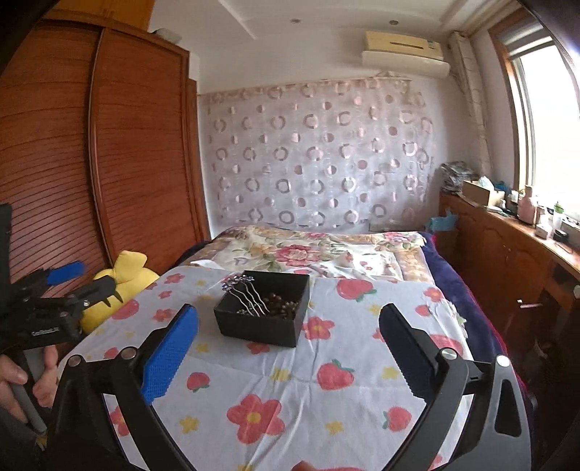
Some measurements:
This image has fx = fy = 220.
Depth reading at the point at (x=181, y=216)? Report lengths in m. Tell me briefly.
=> Depth: 1.26 metres.
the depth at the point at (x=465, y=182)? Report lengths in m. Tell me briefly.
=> Looks like 1.35 metres.
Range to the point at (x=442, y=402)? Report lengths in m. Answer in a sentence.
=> The depth is 0.04 metres.
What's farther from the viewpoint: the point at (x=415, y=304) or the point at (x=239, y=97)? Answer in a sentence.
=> The point at (x=239, y=97) is the farther one.
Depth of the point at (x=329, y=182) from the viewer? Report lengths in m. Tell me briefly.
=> Maybe 2.05 metres.
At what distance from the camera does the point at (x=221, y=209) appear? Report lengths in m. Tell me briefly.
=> Approximately 2.38 metres.
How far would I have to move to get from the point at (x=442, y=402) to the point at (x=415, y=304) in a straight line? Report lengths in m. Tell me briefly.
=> Straight line: 0.39 metres.
